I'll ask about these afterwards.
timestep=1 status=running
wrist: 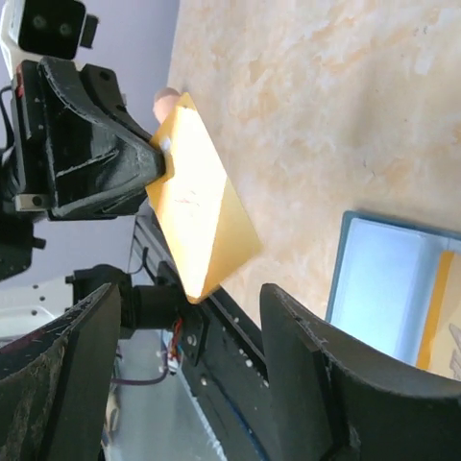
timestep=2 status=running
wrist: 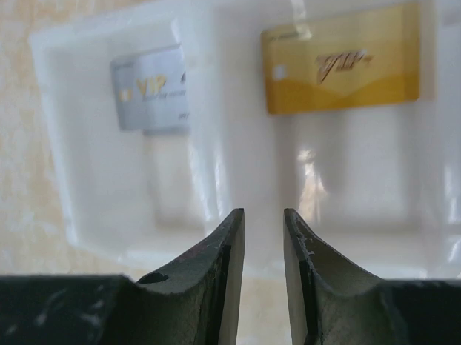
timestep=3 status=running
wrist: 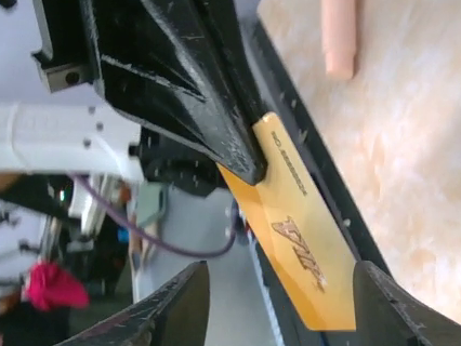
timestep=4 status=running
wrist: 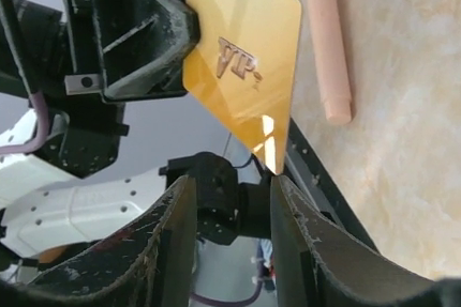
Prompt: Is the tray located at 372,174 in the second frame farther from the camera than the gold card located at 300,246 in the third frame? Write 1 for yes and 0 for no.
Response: 1

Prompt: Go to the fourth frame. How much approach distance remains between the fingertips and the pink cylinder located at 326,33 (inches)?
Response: ~12.5 inches

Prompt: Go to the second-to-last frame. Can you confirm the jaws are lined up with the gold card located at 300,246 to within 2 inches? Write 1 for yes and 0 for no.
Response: 1

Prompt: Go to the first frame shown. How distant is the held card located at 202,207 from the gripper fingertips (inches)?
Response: ~2.1 inches

